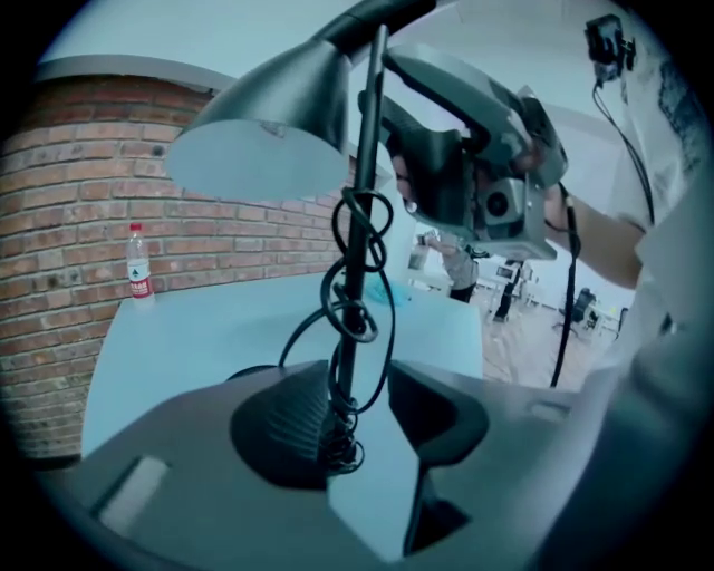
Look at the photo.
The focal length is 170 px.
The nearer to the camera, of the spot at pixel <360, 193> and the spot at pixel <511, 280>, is the spot at pixel <360, 193>.
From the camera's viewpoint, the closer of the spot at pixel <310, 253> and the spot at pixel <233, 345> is the spot at pixel <233, 345>.
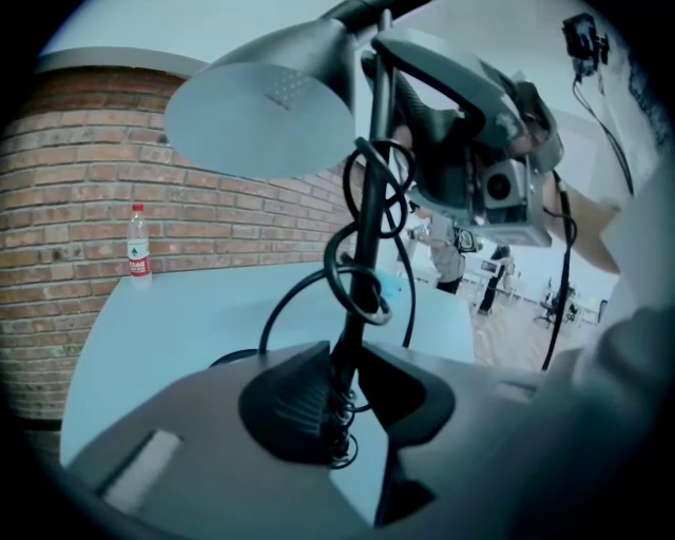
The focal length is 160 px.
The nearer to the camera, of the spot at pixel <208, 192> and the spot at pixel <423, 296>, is the spot at pixel <208, 192>.
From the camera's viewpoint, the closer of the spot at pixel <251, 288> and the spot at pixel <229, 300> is the spot at pixel <229, 300>.
